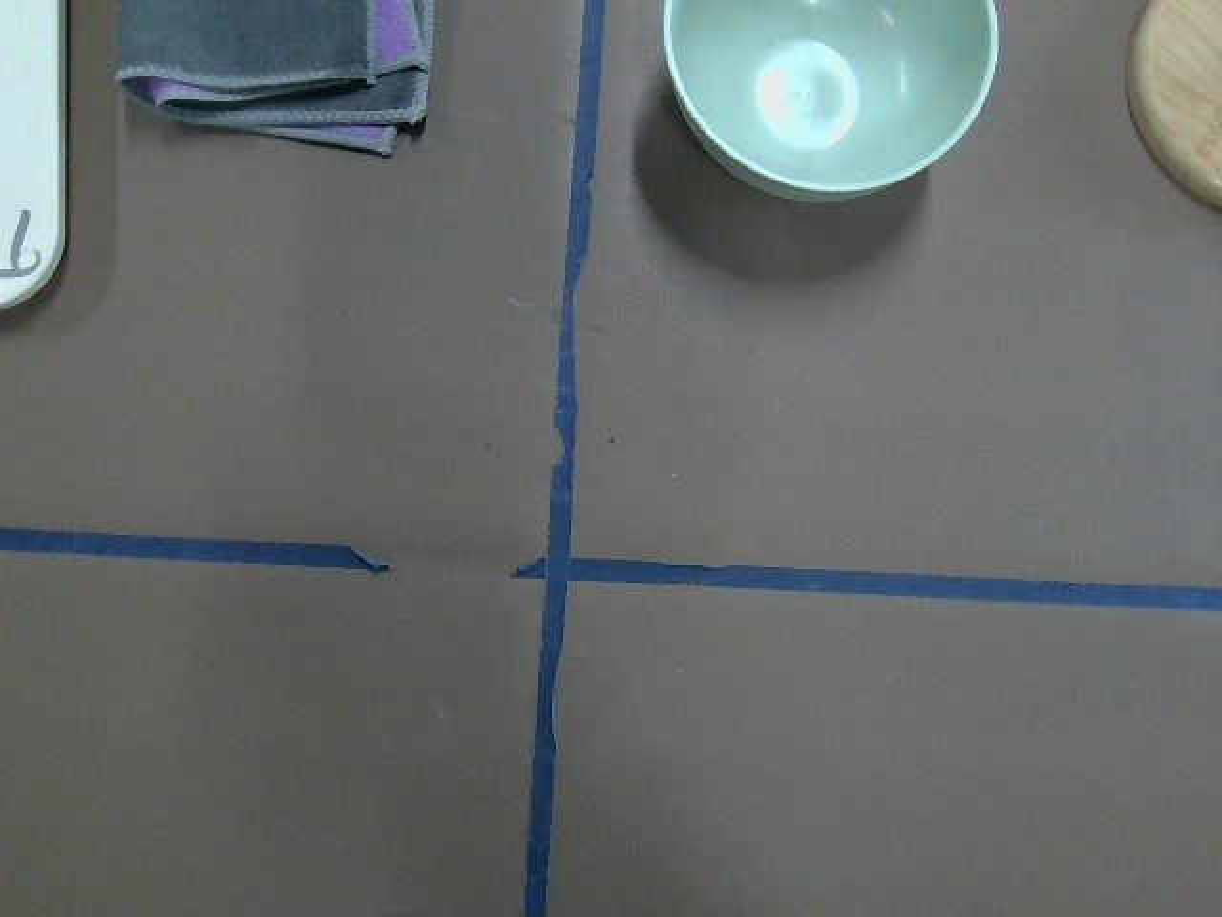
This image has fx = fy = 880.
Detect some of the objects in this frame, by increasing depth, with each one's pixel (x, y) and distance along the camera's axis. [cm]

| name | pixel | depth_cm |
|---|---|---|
| gray folded cloth | [346, 73] | 39.3 |
| white plastic tray | [33, 50] | 39.8 |
| light green bowl | [818, 100] | 40.2 |

